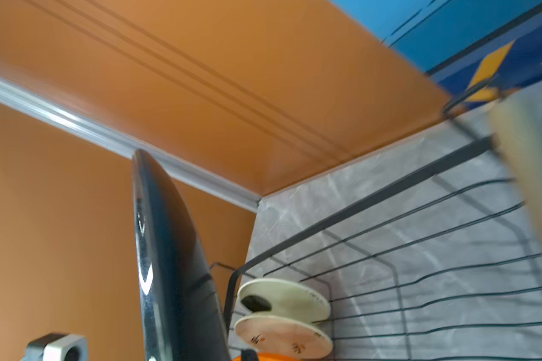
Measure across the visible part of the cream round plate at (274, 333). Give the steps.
True size ≈ 15.0 cm
Edges: (236, 323), (331, 350)
Size in the image = √((331 − 236)² + (350 − 323)²) = 99 px
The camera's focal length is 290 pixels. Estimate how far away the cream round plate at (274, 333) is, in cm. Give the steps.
Distance = focal length × true size / size in the image = 290 × 15.0 / 99 = 43.9 cm
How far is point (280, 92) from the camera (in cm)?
49.1
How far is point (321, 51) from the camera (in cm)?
39.6
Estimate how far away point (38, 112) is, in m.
0.738
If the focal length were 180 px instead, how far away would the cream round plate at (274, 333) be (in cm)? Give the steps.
Distance = focal length × true size / size in the image = 180 × 15.0 / 99 = 27.3 cm
